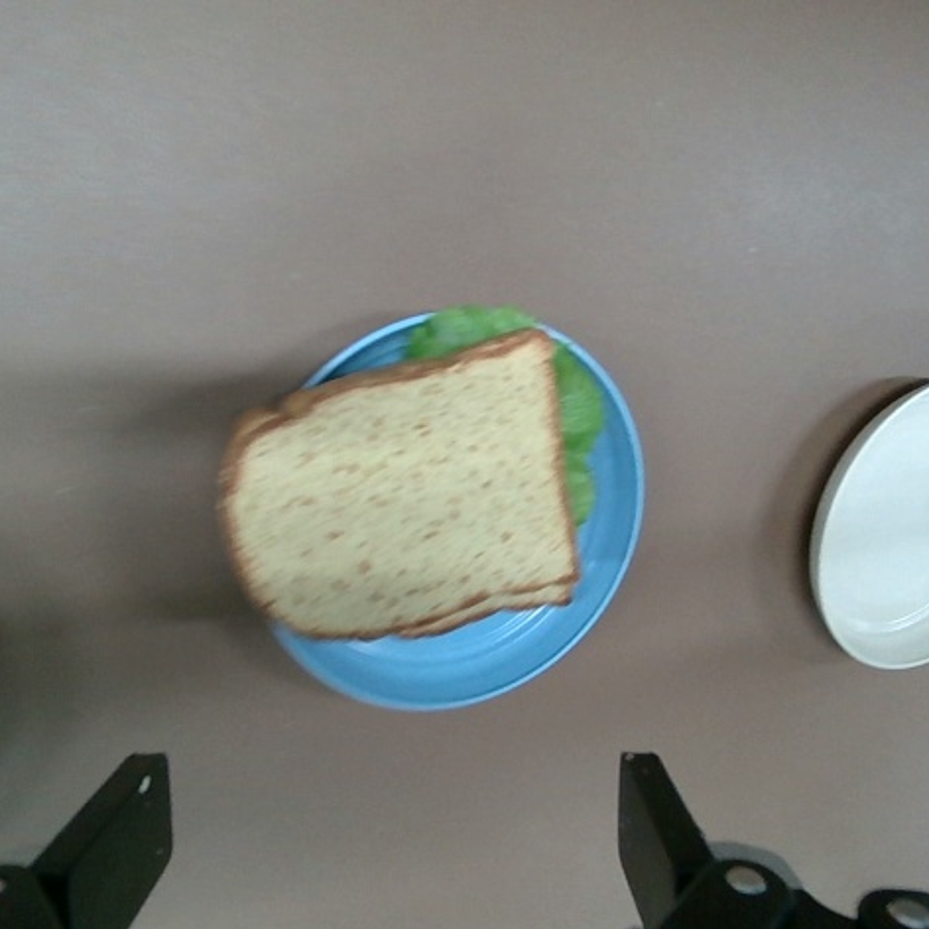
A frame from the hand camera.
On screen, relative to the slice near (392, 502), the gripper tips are lower.
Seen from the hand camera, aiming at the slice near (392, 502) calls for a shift up.
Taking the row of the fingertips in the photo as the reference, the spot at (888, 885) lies below it.
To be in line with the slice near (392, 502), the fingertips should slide 1.2 centimeters to the left.
